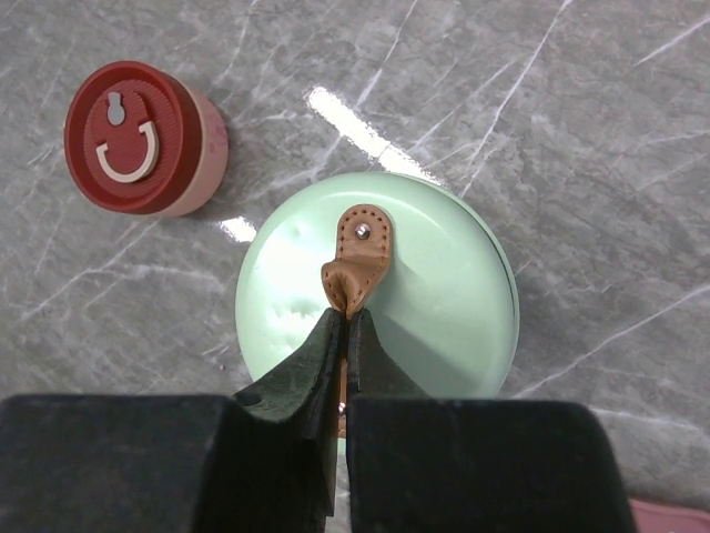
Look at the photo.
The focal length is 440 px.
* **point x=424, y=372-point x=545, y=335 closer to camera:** point x=424, y=372
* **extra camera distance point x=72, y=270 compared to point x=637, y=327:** 13.8 cm
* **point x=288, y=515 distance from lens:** 6.0 cm
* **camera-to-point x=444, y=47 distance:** 32.5 cm
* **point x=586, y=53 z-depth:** 29.8 cm
